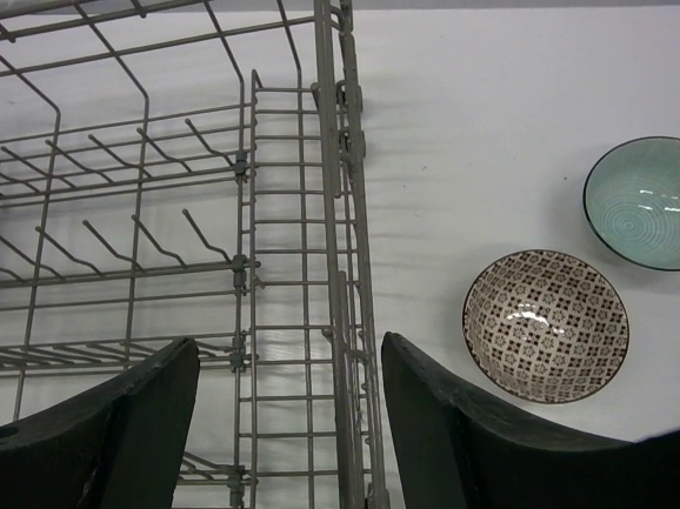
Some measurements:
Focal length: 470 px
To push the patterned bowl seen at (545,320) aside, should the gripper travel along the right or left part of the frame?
Right
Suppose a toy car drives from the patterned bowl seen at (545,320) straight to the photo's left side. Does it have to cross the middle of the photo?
Yes
